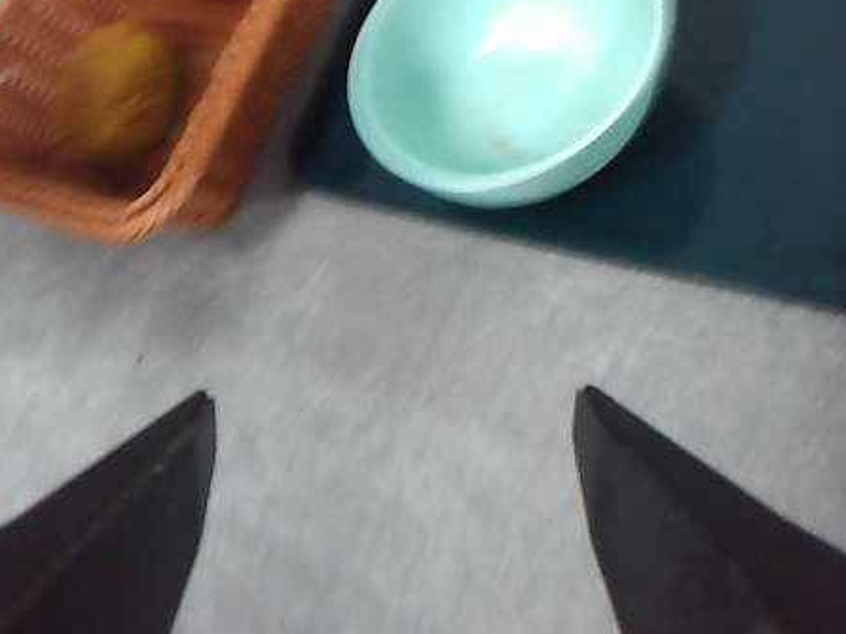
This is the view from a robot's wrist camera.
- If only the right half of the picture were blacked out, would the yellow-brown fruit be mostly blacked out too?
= no
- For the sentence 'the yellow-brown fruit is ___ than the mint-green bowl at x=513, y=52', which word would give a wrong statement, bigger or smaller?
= bigger
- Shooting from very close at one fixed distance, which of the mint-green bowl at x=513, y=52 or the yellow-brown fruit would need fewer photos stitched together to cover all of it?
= the yellow-brown fruit
